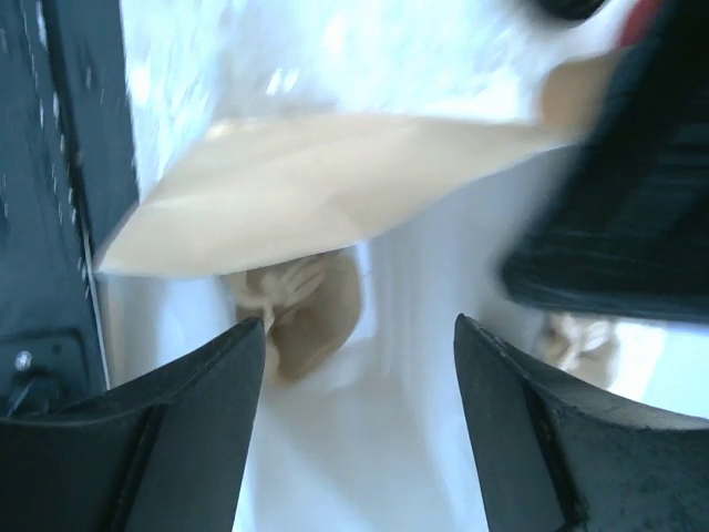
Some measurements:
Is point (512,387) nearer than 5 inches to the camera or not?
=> Yes.
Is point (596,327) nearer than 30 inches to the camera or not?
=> Yes.
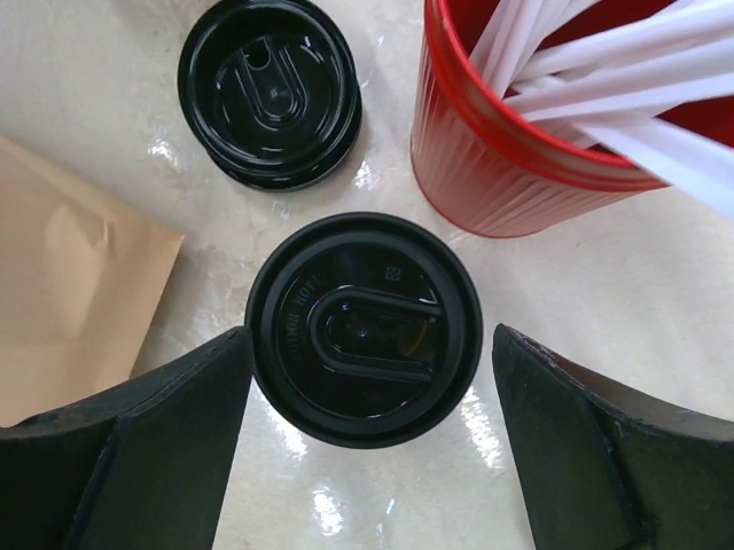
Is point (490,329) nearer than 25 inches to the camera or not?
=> Yes.
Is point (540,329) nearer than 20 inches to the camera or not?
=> Yes.
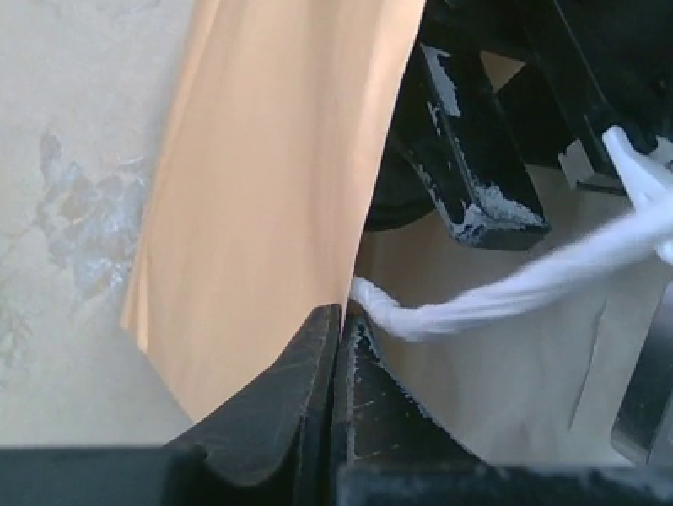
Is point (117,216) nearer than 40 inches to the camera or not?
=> Yes.
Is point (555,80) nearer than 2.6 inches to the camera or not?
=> No.
